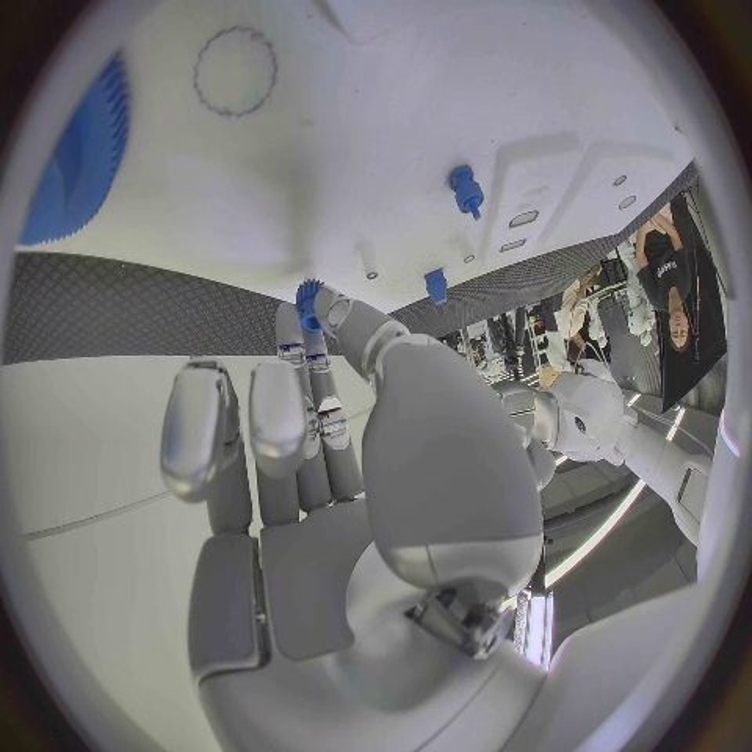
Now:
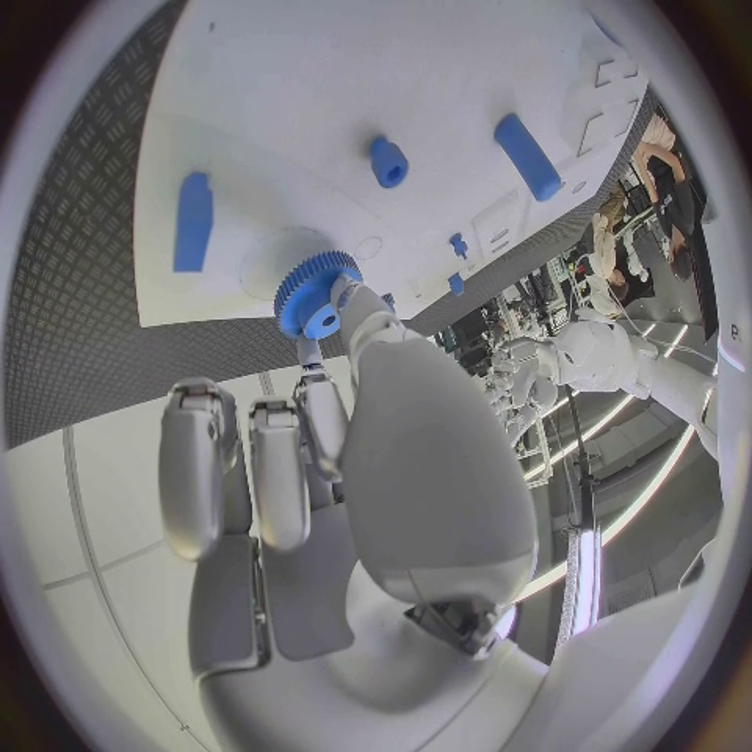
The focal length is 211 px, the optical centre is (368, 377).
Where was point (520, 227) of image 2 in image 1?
[544, 229]
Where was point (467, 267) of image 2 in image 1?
[457, 263]
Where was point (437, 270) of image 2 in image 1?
[413, 246]
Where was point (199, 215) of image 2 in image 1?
moved
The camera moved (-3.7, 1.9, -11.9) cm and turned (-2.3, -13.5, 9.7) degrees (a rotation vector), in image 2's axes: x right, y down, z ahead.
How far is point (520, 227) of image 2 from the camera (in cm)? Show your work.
Match in image 1: (544, 229)
Lens distortion: too large to triangulate
Estimated depth ≈ 20.8 cm
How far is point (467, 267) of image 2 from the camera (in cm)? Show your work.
Match in image 1: (457, 263)
Lens distortion: too large to triangulate
Estimated depth ≈ 27.3 cm
